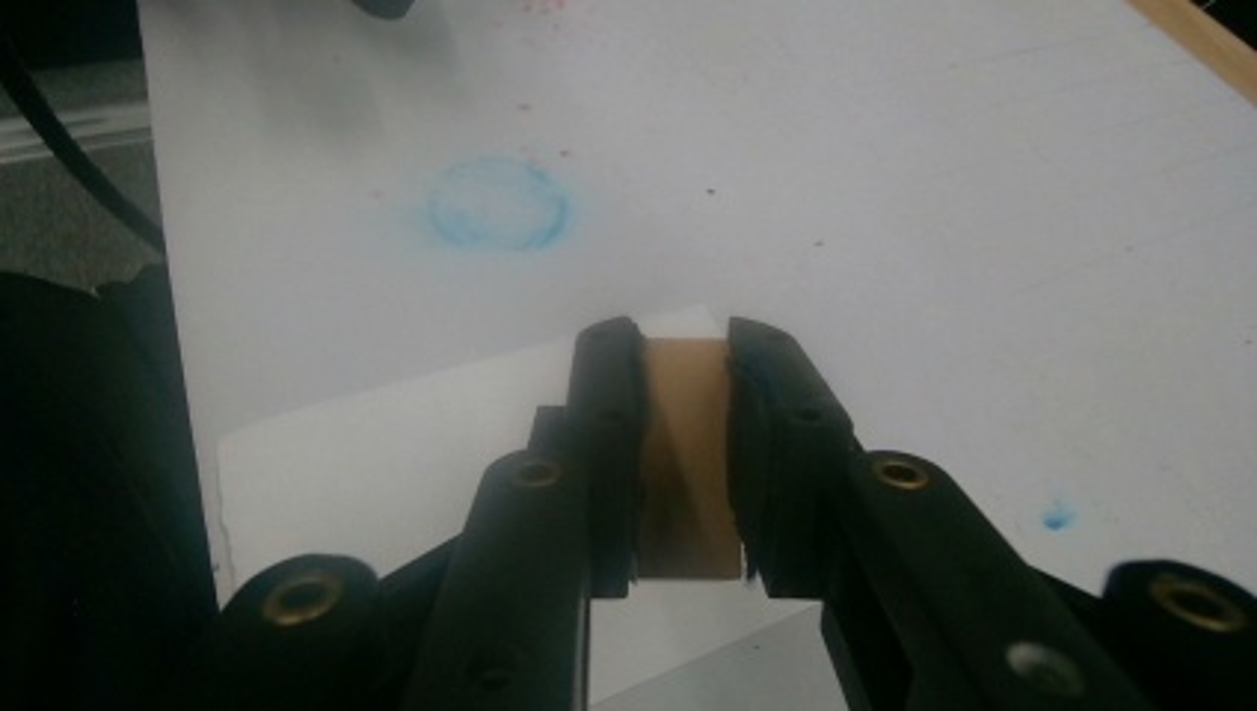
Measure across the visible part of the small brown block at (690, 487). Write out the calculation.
Actual size: about 3.6 cm
Opposite edges: (690, 339), (690, 579)
Size in pixels = 579 - 339 = 240 px
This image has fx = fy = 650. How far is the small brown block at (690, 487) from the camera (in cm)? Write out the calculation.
Distance = focal length * actual size / size in pixels = 650 * 3.6 / 240 = 9.8 cm
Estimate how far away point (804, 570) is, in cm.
8.2
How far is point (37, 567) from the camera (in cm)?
15.2
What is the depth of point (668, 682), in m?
0.16
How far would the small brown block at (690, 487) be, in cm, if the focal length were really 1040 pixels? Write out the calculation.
Distance = focal length * actual size / size in pixels = 1040 * 3.6 / 240 = 15.6 cm
